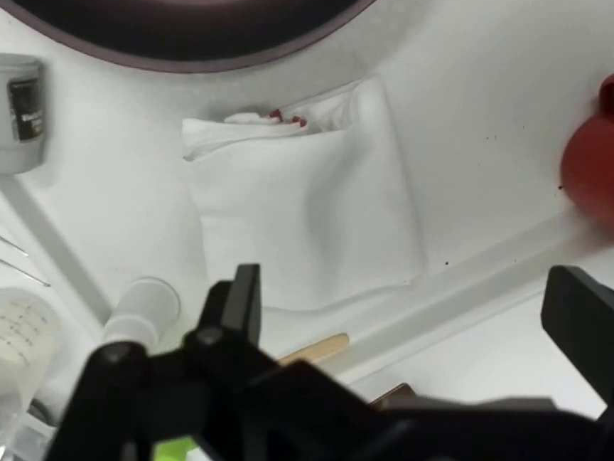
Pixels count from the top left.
What's the camera depth reading for the grey cup seen at x=2, y=112? A rough figure will do. Tell me briefly.
31 cm or so.

Point x=315, y=316 — depth? A rough figure will do. Tell me briefly.
About 41 cm.

How much distance separates the camera from point x=376, y=194? A rough figure will do. Tell me briefly.
About 36 cm from the camera.

Could you estimate how far point x=168, y=125 is from the camera? A rough figure will do. Tell me briefly.
Roughly 35 cm.

does the camera sit more than 18 cm from point x=182, y=218
(yes/no)
yes

Not the pixel distance, the real one: how far is the grey cup seen at x=2, y=112 from point x=578, y=249? A rough figure will do. Tell me briefly.
Estimated: 40 cm.

am i right that point x=135, y=62 is further from camera than point x=578, y=249
(yes/no)
no

Say how far point x=182, y=218 is from point x=376, y=194. A rough figure will do. Tell me briefly.
Just about 14 cm.

